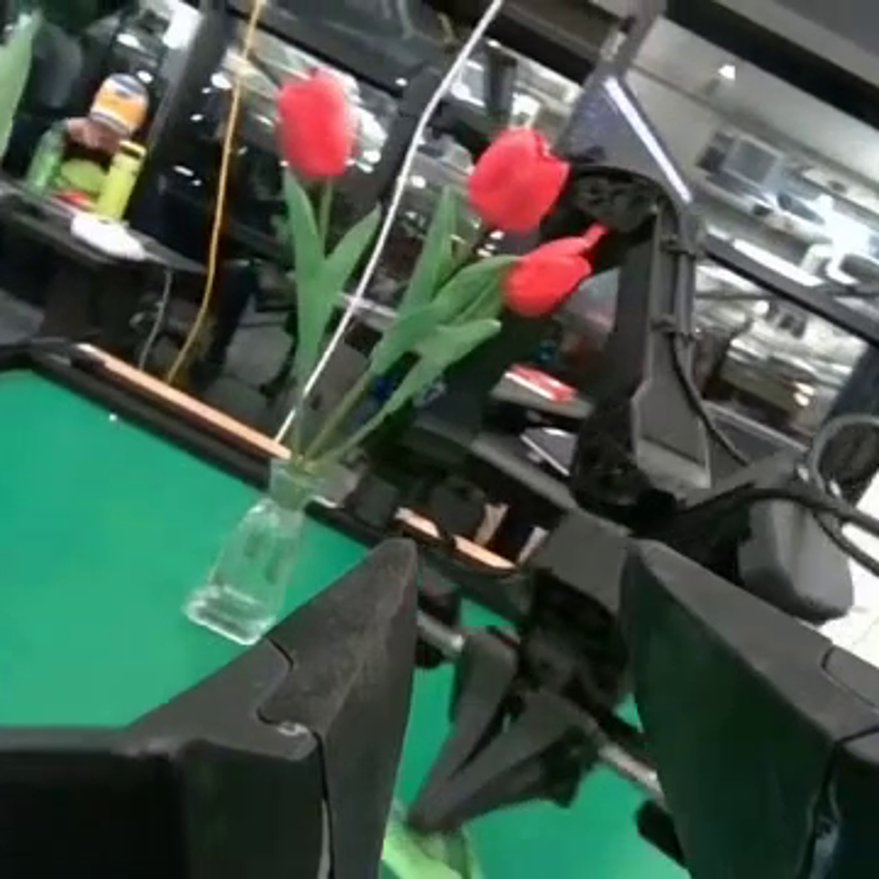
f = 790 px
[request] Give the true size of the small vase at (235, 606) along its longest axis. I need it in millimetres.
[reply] about 118 millimeters
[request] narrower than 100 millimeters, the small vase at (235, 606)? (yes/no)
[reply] yes
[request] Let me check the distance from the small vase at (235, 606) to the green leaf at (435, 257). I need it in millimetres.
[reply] about 253 millimeters
